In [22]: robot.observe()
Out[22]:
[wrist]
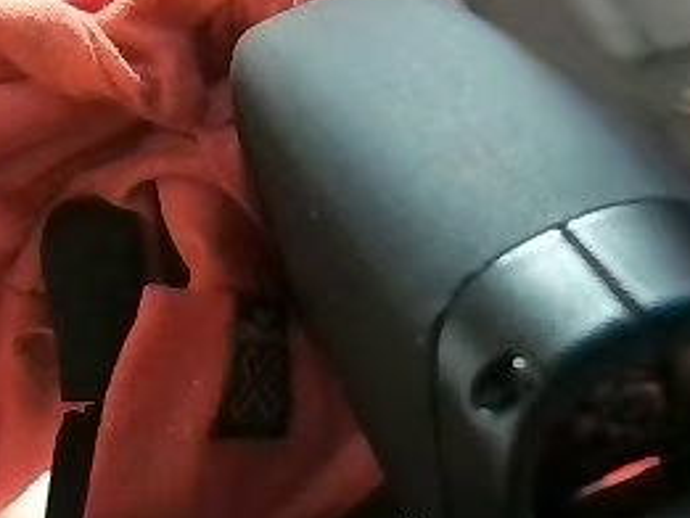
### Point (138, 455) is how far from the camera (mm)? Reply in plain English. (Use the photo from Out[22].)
Around 86 millimeters.

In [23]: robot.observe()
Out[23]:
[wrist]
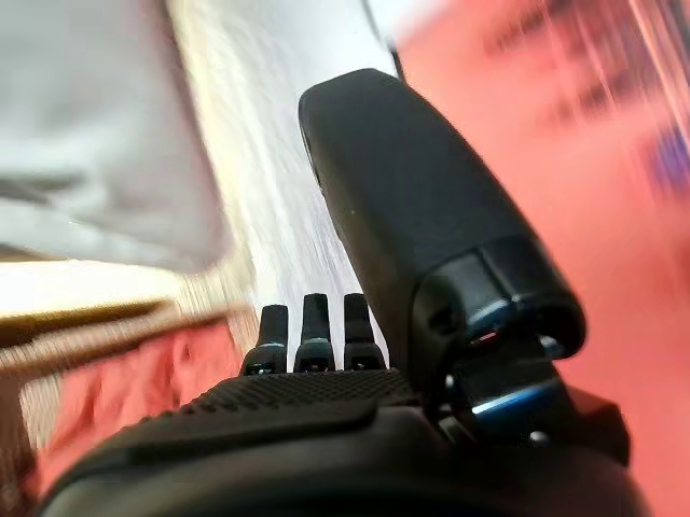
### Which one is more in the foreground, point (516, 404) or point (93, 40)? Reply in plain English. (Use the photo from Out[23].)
Point (516, 404), by the look of it.

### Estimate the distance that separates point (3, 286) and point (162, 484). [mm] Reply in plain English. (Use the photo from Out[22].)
38 millimeters

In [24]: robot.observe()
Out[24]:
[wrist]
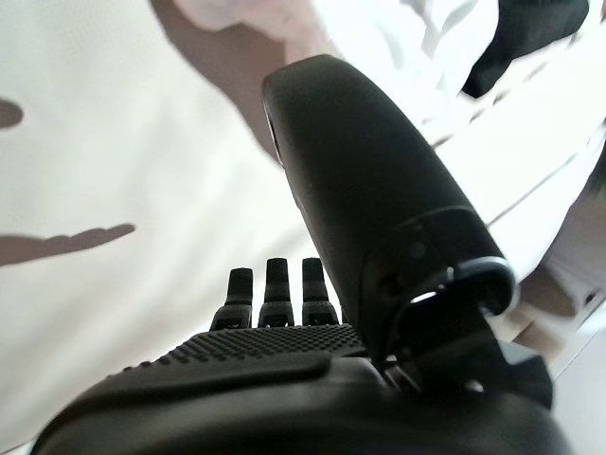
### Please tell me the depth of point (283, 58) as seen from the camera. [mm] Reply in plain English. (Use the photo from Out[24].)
Its depth is about 253 millimeters.

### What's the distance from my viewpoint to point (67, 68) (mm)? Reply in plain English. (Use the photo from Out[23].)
That's 324 millimeters.

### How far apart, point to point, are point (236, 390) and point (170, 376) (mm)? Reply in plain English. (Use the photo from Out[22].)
I'd say 7 millimeters.

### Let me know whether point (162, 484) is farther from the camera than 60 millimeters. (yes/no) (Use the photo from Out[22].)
Yes

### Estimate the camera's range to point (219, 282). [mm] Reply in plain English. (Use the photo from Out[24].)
Depth: 380 millimeters.

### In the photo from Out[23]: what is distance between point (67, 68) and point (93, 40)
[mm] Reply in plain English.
I get 40 millimeters.

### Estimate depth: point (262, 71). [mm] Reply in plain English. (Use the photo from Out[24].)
About 253 millimeters.

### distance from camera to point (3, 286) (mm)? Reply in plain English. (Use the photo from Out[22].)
It's roughly 105 millimeters from the lens.

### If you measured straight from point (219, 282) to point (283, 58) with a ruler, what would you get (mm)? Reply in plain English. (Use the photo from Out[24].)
Best guess: 272 millimeters.

